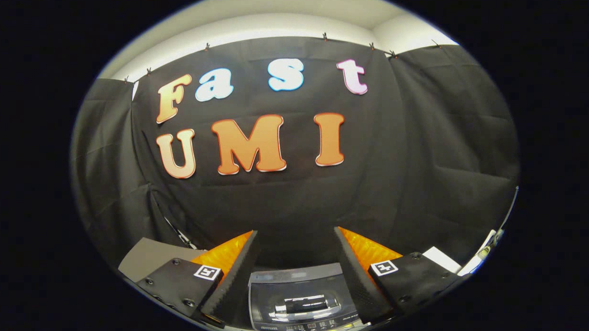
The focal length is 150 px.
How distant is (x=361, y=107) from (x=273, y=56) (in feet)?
2.050

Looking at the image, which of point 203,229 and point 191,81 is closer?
point 191,81

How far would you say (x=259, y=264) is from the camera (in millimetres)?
981

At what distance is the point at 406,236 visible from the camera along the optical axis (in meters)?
0.861

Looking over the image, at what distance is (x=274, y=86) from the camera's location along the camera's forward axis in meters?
0.695

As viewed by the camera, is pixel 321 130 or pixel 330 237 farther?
pixel 330 237

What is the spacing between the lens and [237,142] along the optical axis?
73.1 centimetres

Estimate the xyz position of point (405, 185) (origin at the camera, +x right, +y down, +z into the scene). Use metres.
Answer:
(0.791, 0.163, 0.873)

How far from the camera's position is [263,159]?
30.27 inches

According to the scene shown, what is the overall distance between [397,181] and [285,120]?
0.879m

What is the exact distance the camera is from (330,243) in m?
0.945

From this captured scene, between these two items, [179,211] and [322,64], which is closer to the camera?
[322,64]

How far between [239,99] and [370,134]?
77.1cm

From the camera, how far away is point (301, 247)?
92.8 centimetres

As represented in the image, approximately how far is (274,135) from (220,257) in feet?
2.331

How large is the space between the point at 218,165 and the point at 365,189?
88.2cm

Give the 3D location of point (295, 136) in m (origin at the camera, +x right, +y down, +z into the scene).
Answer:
(0.005, -0.168, 0.768)

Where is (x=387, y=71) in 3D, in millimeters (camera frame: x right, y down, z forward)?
(692, -809, 756)

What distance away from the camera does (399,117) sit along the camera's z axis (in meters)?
0.822

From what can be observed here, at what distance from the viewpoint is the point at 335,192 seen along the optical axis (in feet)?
2.835

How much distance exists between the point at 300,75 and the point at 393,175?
3.035 ft
